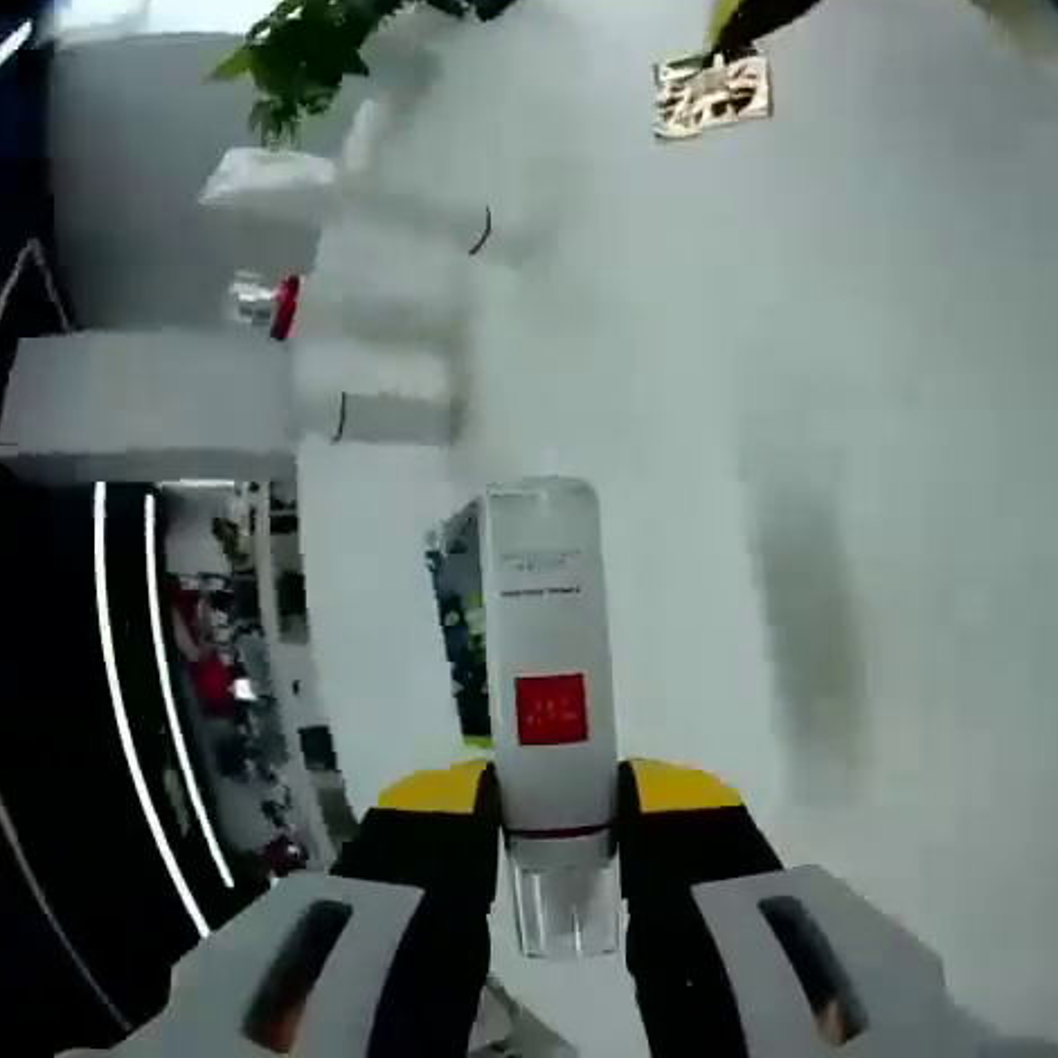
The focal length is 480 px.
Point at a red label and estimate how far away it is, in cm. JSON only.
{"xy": [550, 698], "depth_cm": 9.8}
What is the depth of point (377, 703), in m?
0.517
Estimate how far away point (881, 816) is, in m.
0.108
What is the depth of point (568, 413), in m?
0.229
